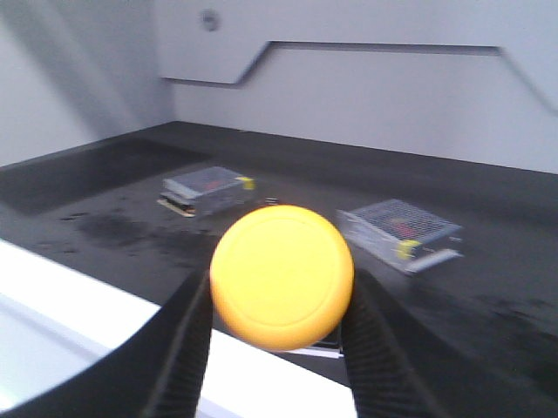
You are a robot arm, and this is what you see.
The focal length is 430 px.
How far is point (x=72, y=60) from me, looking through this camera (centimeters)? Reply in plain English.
101.4 centimeters, roughly.
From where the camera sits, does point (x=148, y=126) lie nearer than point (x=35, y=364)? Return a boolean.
False
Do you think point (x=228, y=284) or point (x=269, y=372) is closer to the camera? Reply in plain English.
Point (x=228, y=284) sits closer.
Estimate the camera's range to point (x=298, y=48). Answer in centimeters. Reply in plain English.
Roughly 104.9 centimeters from the viewpoint.
